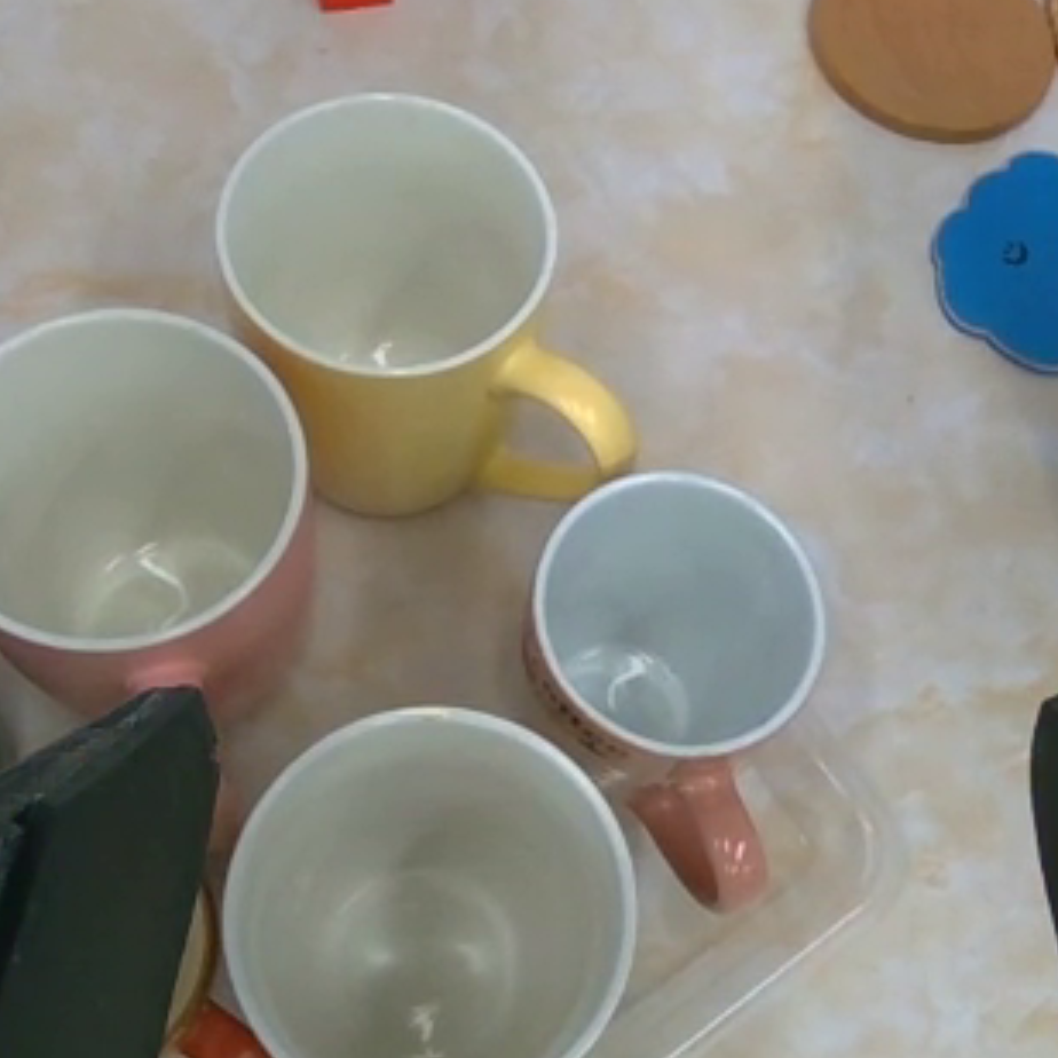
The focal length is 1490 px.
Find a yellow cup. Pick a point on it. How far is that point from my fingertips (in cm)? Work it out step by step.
Where the fingertips would meet: pixel (611, 737), depth ≈ 14.9 cm
Yellow cup: pixel (389, 218), depth ≈ 39.6 cm
Forward = object depth − fingertip depth = 39.6 − 14.9 = 24.7 cm
Right of the fingertips ≈ -5.9 cm
Down from the fingertips ≈ -10.6 cm
Distance = √(forward² + right² + down²) = √(24.7² + (-5.9)² + (-10.6)²) = 27.5 cm
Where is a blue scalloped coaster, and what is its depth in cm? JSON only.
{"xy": [1028, 235], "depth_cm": 50.5}
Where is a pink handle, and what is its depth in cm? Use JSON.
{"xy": [692, 815], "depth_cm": 34.2}
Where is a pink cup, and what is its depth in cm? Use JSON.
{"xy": [108, 472], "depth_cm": 37.6}
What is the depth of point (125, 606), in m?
0.409
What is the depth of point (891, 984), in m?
0.400
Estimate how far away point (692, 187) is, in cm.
49.6
